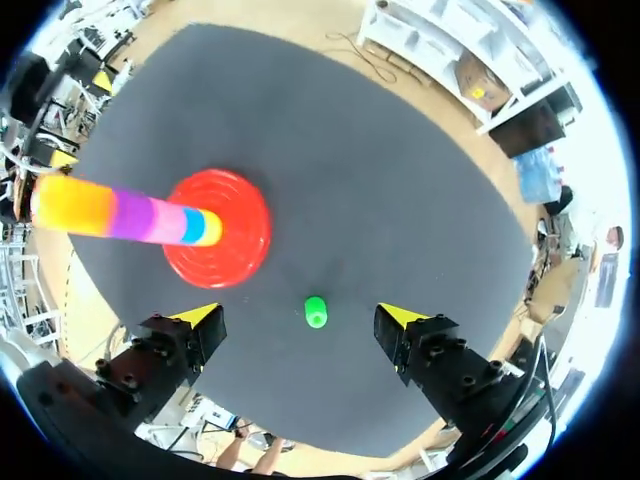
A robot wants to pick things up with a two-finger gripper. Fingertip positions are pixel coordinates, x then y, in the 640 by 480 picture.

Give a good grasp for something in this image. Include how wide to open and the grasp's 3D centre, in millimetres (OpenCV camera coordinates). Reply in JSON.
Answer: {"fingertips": [[298, 313], [333, 307]], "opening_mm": 47, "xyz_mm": [11, 101, 264]}

